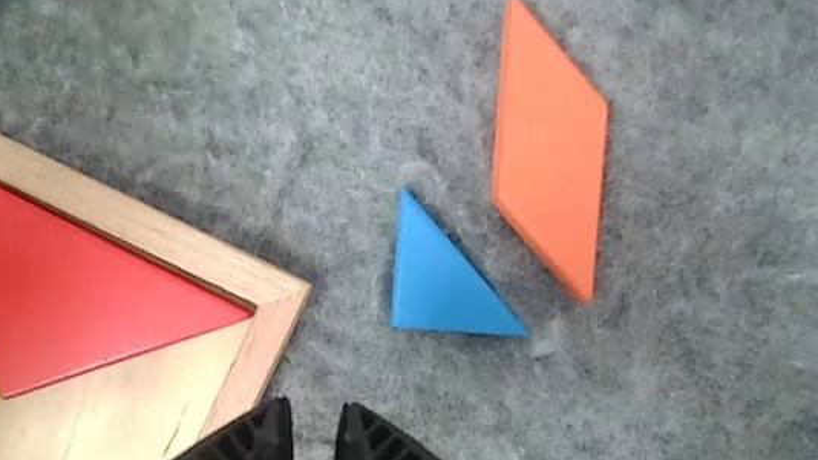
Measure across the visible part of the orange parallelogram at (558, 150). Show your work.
Physical size: about 2.6 cm
Edge pixels: (496, 146), (604, 154)
Apparent size = sqrt((604 - 496)^2 + (154 - 146)^2) = 108 px
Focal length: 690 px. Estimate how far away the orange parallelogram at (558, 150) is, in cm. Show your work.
Distance = focal length * physical size / apparent size = 690 * 2.6 / 108 = 16.6 cm
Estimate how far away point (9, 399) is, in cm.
18.2
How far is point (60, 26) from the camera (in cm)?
17.9
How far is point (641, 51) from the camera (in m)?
0.17
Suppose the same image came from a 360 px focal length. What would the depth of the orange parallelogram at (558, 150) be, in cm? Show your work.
Distance = focal length * physical size / apparent size = 360 * 2.6 / 108 = 8.7 cm
